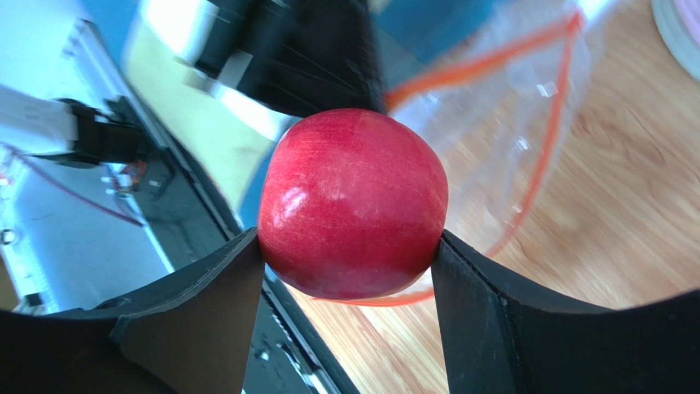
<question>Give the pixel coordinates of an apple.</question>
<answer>column 354, row 201</answer>
